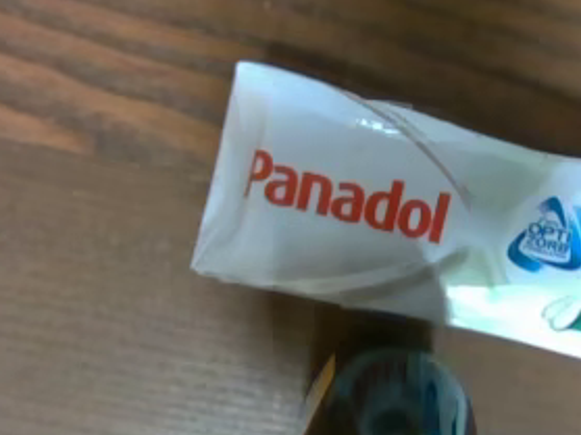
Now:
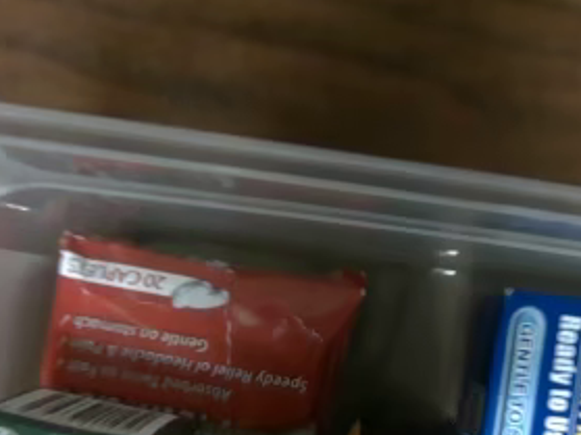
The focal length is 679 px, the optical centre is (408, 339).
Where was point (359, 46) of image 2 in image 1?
out of view
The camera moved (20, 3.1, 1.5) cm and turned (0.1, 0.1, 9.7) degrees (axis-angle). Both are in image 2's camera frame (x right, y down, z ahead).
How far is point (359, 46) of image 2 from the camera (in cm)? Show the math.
Same point in image 1: out of view, so can't triangulate
Depth: about 19.3 cm
